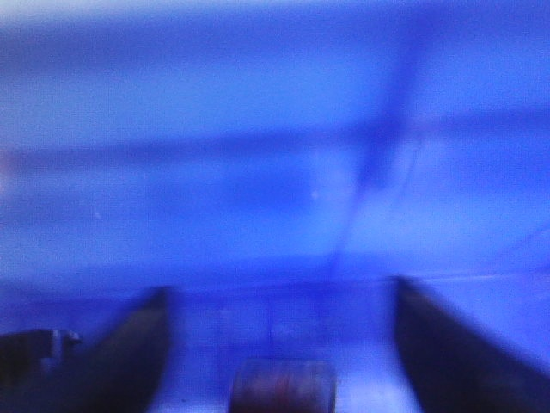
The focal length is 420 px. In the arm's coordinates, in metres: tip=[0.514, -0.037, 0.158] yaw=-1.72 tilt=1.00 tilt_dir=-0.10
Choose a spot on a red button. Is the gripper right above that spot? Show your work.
Red button: pixel (284, 385)
Where the gripper would land: (280, 312)
Offset right in the image ~ -0.004 m
Offset up in the image ~ -0.007 m
Image right, in the arm's axes = (cos(yaw), sin(yaw)) = (cos(-1.72), sin(-1.72)) = (-0.149, -0.989)
Image up, in the arm's axes = (-sin(yaw), cos(yaw)) = (0.989, -0.149)
Move = offset right * image right + offset up * image up = -0.004 * (-0.149, -0.989) + (-0.007) * (0.989, -0.149) = (-0.006, 0.005) m
New position = tip + move = (0.514, -0.037) + (-0.006, 0.005) = (0.508, -0.032) m
Distance to move = sqrt((-0.006)**2 + 0.005**2) = 0.008 m
Lined up (within 0.02 m)? 0.008 < 0.02, so yes
